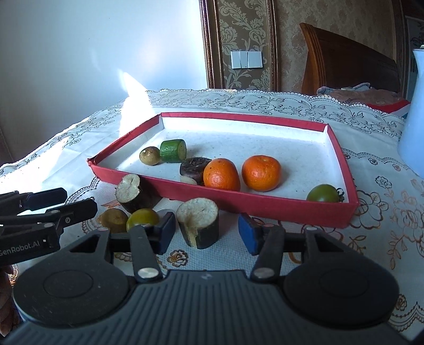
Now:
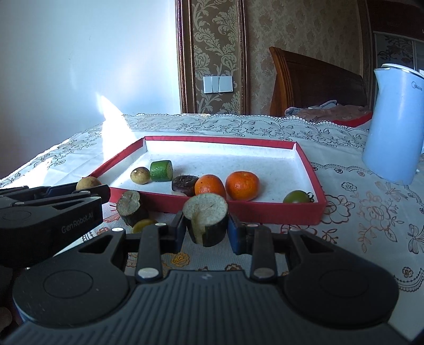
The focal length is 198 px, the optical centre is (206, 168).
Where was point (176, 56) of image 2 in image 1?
[201, 30]
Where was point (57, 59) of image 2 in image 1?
[76, 39]
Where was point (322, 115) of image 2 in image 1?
[356, 97]
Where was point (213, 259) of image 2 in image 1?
[215, 262]
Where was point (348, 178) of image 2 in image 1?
[382, 171]
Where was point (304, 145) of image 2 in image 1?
[336, 128]
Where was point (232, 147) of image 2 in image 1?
[256, 126]
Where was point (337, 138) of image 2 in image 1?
[371, 123]
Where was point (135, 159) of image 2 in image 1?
[150, 137]
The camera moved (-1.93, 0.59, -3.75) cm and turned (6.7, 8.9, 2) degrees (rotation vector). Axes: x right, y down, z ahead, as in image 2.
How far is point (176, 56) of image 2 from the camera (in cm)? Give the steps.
Same point in image 1: (201, 30)
Lens distortion: too large to triangulate
Depth by eye: about 82.1 cm
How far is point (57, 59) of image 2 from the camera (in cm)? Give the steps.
Same point in image 1: (76, 39)
Lens distortion: too large to triangulate
Depth by eye: about 62.6 cm
